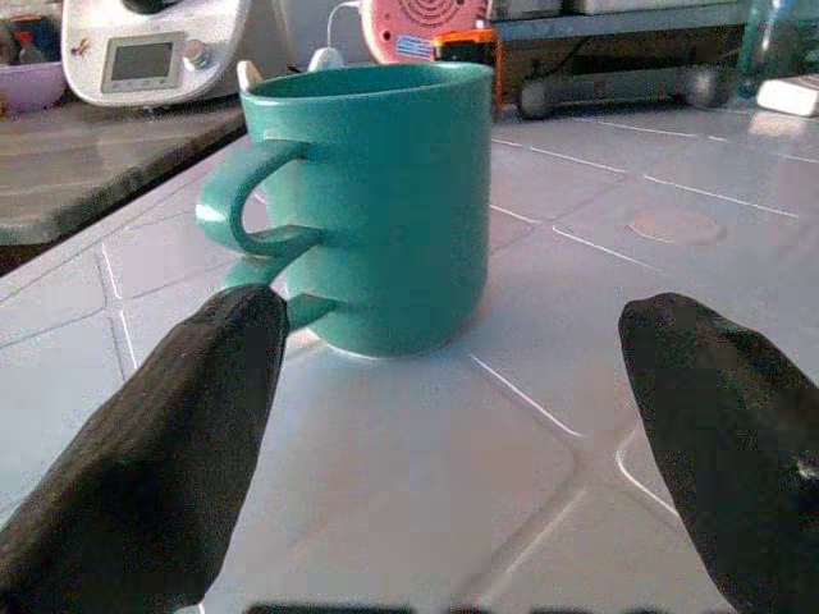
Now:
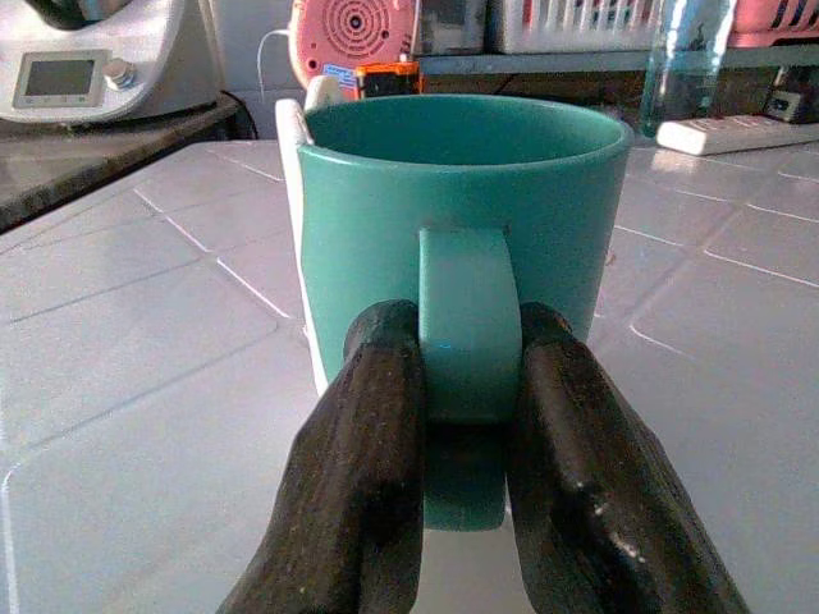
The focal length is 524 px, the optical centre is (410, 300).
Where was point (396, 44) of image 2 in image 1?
[471, 10]
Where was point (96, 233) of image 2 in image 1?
[192, 212]
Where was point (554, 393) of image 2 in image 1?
on the gripper
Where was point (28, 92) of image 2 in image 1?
[114, 77]
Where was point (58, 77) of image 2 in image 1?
[140, 61]
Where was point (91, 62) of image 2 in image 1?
[169, 44]
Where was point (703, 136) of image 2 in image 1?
[813, 94]
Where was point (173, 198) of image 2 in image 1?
hidden
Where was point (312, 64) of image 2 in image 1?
[387, 35]
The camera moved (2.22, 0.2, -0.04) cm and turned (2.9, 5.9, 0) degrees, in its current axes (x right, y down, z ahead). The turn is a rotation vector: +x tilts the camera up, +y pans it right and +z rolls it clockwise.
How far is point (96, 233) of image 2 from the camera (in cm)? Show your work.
Match in image 1: (192, 212)
Lens distortion: small
With the camera's turn undone = (192, 212) rotated by (-2.9, -5.9, 0) degrees = (128, 235)
Disparity in x = 128 - 96 = 32 px
Pixels from centre = 128 - 410 = -282 px
Depth = (focal length × move right - pixels from centre × move ahead) / disparity = (524 × 2.22 - (-282) × (-0.04)) / 32 = (1163.28 - 11.28) / 32 = 1152 / 32 = 36.0 cm
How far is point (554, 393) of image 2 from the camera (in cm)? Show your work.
Match in image 1: it moves with the camera, so can't triangulate
Depth ≈ 6.7 cm
